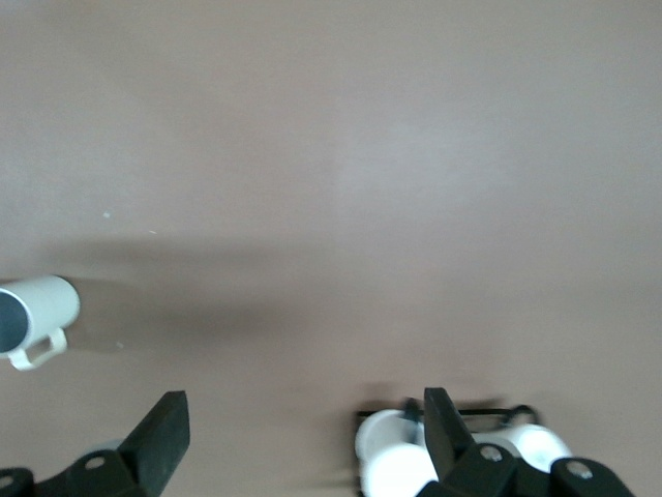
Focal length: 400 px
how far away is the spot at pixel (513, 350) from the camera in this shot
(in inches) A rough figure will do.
22 in
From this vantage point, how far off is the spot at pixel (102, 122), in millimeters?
525 mm
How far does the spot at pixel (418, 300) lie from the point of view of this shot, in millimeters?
559 mm
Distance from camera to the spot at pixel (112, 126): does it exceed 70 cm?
no
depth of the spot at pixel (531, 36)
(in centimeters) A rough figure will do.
51 cm
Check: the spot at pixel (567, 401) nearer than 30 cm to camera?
no
